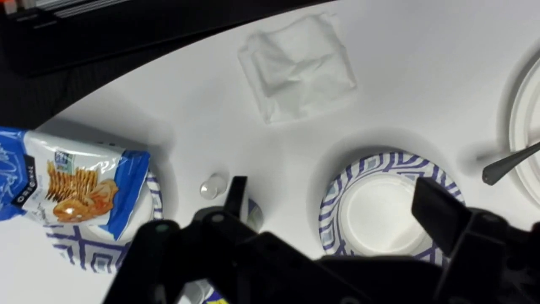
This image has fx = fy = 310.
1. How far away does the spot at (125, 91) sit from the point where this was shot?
About 38.4 centimetres from the camera.
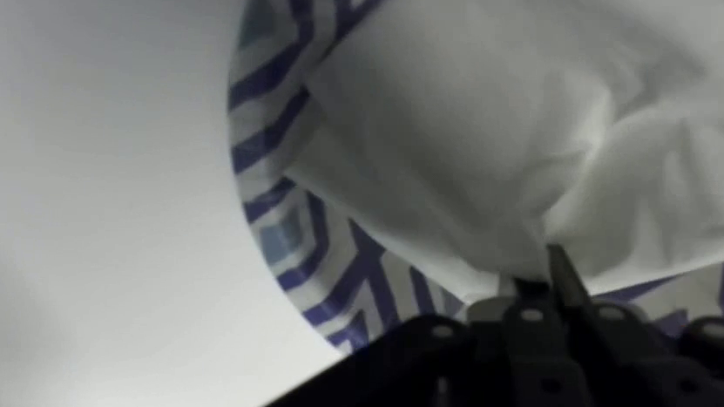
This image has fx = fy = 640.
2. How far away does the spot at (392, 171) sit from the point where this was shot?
About 17.0 centimetres from the camera.
